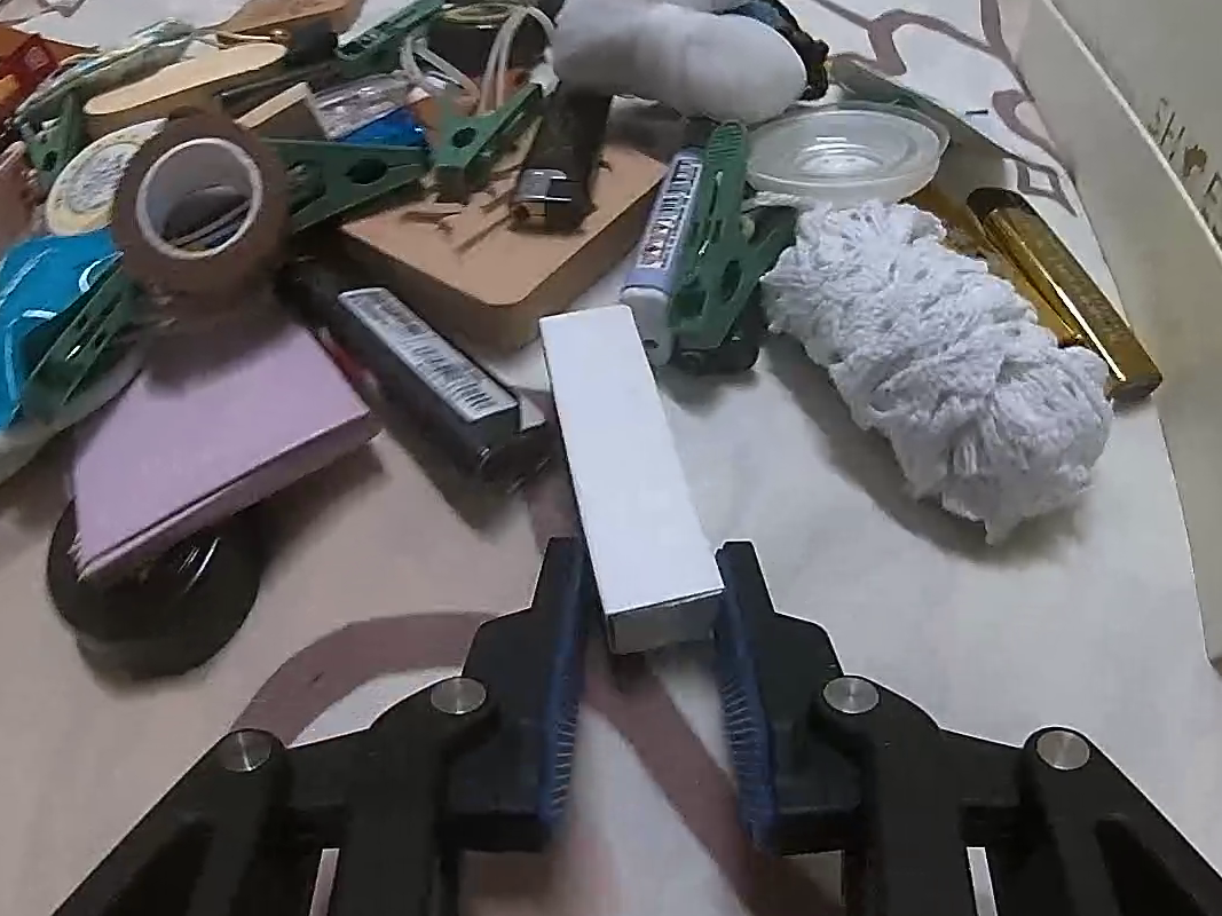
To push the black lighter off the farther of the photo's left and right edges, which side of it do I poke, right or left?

Left

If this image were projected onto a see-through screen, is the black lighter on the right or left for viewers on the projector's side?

Left

